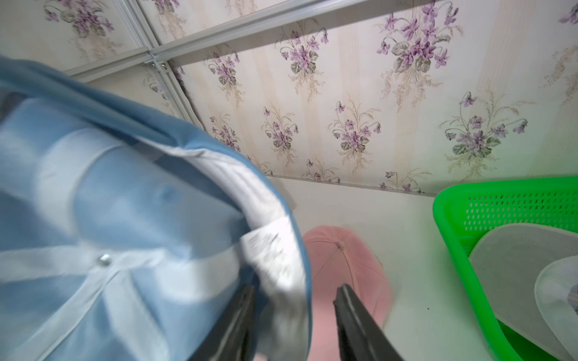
if the hand moves 80 millimetres straight ahead, does it still fall short of the pink cap
Return a boolean.

true

Report the horizontal and vertical correction that brings the gripper in line with the small metal rivet located at 105,260. Report lengths in millimetres. A rough figure will do.

87 millimetres to the left, 15 millimetres up

which way to nudge the arm for the pink cap, left or right

right

